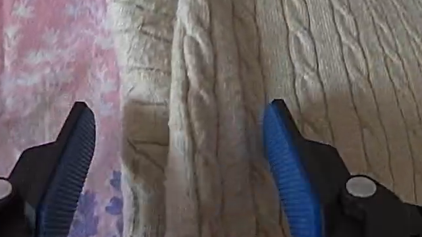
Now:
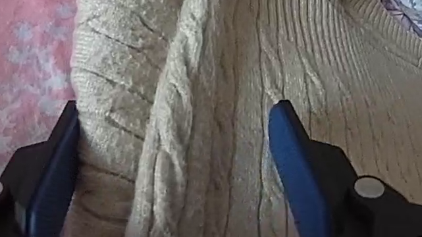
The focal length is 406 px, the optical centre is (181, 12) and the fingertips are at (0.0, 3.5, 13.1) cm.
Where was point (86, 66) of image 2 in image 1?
out of view
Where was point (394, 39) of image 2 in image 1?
out of view
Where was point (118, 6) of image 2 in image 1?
out of view
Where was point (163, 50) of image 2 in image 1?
out of view
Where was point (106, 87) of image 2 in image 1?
[136, 12]
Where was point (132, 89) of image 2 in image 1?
[157, 11]
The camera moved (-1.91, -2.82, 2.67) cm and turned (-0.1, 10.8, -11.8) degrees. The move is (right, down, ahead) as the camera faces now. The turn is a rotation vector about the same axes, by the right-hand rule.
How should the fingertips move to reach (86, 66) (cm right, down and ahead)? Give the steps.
Match in image 1: out of view, so can't triangulate
Depth by eye ≈ 11.8 cm
Right of the camera = (x − centre x) × depth / focal length = (86 − 181) × 11.8 / 406 = -2.8 cm
Down from the camera = (y − centre y) × depth / focal length = (66 − 12) × 11.8 / 406 = 1.6 cm
From the fingertips = (right, down, depth) − fingertips = (-2.8, 1.6, 11.8) − (0.0, 3.5, 13.1) = (-2.8, -1.9, -1.3) cm
Would the fingertips close on that exact spot? no
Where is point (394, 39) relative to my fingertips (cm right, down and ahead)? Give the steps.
Match in image 1: out of view, so can't triangulate
Depth by eye ≈ 30.8 cm
Right of the camera ≈ 18.0 cm
Down from the camera ≈ 2.2 cm
From the fingertips = (right, down, depth) − fingertips = (18.0, 2.2, 30.8) − (0.0, 3.5, 13.1) = (18.0, -1.3, 17.7) cm
Would the fingertips close on that exact spot? no
